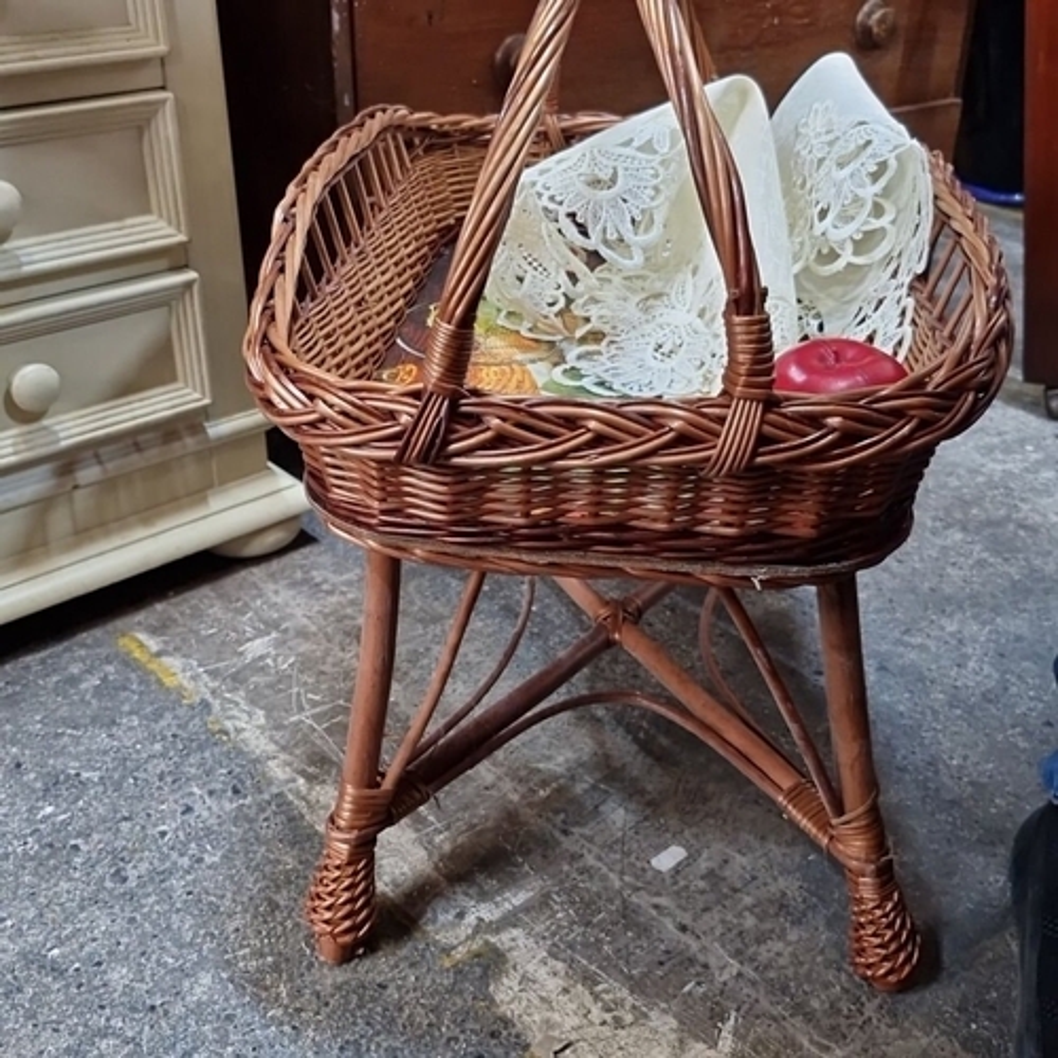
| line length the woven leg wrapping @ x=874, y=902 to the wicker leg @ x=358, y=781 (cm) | 30.8 |
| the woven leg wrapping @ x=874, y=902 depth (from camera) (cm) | 115.9 |
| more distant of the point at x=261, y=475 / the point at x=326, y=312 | point at x=261, y=475 |
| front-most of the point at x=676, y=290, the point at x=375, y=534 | point at x=375, y=534 |
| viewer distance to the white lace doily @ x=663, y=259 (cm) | 124.4 |
